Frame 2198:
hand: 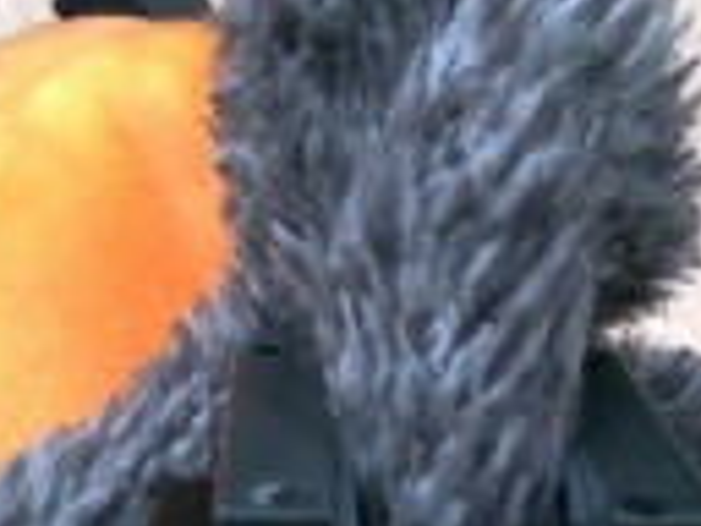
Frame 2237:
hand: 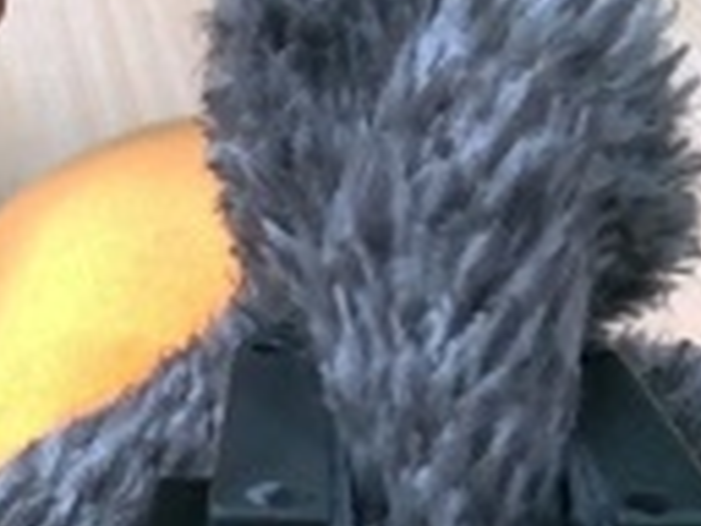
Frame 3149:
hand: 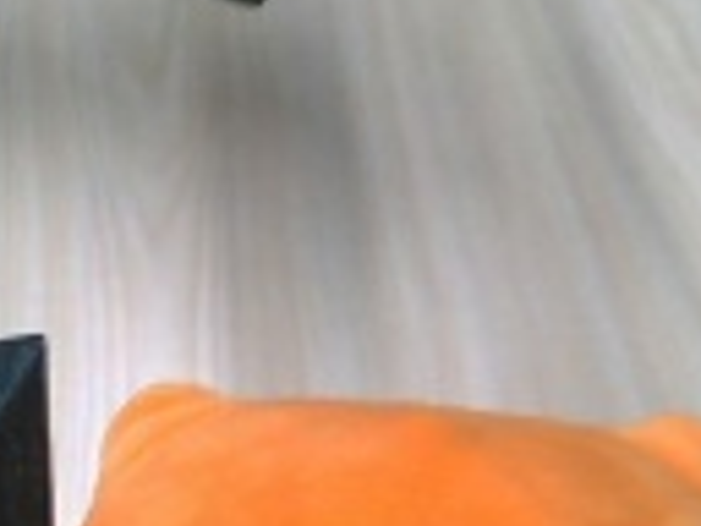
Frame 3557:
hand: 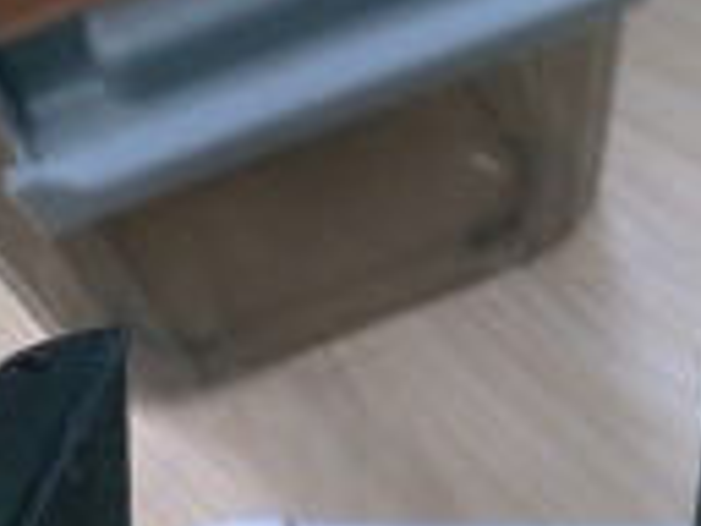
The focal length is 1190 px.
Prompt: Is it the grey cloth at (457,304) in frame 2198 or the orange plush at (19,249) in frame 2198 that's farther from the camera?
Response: I think the orange plush.

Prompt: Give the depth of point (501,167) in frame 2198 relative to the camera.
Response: About 84 mm.

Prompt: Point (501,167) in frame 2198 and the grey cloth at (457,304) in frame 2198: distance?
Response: That's roughly 10 mm.

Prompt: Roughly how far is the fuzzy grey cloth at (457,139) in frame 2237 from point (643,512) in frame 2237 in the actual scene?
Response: 29 mm or so.

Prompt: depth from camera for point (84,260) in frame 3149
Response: Close to 337 mm.

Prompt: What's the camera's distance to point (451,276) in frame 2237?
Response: Its depth is about 83 mm.

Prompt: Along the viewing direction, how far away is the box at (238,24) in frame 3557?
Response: I'd say 164 mm.

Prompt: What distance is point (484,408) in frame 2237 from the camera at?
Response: About 80 mm from the camera.

